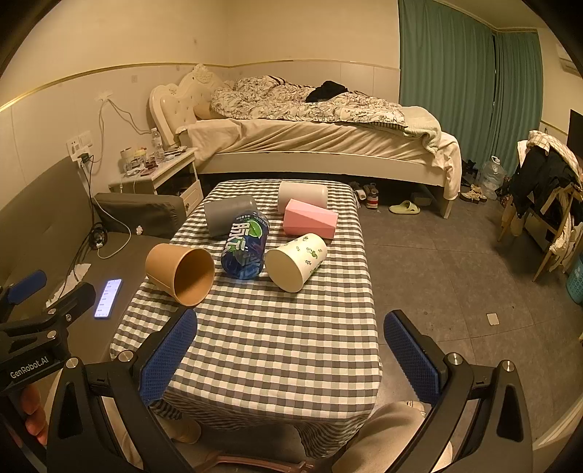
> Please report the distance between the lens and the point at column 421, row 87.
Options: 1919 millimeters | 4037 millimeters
1919 millimeters
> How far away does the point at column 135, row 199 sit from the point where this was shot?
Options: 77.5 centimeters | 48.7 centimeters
77.5 centimeters
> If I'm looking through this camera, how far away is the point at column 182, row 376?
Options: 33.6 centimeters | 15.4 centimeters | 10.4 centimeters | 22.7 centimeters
22.7 centimeters
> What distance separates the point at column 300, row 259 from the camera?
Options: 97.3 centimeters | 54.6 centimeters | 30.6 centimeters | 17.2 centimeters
30.6 centimeters
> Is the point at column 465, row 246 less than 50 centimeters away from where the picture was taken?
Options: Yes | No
No
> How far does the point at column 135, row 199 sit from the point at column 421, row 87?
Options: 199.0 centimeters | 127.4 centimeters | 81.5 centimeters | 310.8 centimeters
310.8 centimeters
